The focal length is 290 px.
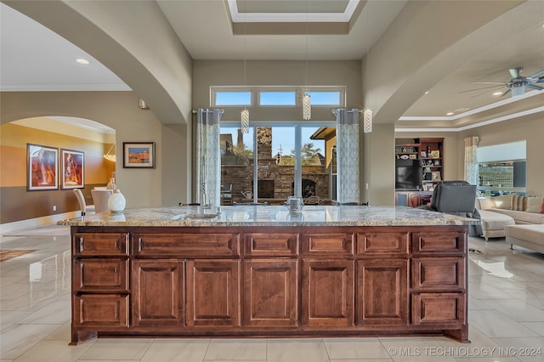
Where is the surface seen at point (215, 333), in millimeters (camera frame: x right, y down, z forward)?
(-462, 1247, 2373)

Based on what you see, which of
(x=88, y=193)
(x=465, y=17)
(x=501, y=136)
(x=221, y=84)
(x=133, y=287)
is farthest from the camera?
(x=88, y=193)

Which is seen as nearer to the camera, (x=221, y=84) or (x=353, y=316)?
(x=353, y=316)

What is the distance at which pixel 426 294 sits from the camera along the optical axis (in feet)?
7.56

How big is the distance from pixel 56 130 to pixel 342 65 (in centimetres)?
805

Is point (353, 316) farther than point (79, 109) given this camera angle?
No

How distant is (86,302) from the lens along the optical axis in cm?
227

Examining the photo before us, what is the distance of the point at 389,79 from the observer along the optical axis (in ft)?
14.6

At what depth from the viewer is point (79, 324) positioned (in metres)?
2.26

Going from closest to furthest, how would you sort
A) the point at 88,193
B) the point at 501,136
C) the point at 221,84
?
the point at 221,84, the point at 501,136, the point at 88,193

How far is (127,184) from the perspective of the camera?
570 centimetres

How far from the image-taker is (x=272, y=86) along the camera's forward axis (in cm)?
566

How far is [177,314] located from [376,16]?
14.7 feet

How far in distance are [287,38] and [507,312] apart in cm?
458

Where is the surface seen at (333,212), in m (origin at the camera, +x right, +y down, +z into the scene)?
(0.62, 0.31, 2.93)

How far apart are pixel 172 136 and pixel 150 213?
301 centimetres

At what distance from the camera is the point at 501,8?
2.41 meters

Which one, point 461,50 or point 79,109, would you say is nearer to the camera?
point 461,50

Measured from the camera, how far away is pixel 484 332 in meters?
2.44

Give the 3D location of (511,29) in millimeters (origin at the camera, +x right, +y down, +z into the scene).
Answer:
(2177, -1381, 2643)

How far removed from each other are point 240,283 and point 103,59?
2.87m

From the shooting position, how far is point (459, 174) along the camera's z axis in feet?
33.1

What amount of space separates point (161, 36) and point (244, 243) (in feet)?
10.9
